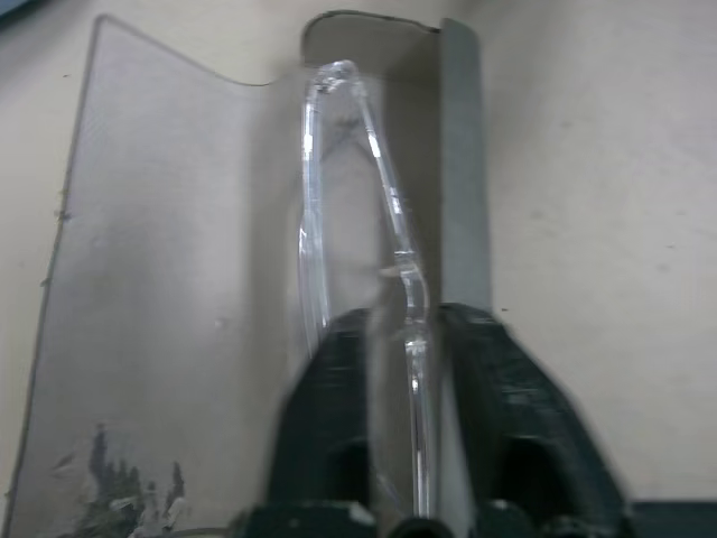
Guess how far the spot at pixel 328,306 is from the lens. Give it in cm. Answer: Approximately 11.8 cm
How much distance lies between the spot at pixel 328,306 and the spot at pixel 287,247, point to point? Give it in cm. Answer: Approximately 2.4 cm
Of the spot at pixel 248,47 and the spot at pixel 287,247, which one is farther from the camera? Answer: The spot at pixel 248,47
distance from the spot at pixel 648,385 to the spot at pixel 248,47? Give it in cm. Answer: Approximately 17.7 cm
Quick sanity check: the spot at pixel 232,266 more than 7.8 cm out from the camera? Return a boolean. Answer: True
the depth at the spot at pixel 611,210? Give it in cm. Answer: Approximately 15.0 cm
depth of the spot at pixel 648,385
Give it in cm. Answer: Approximately 13.8 cm
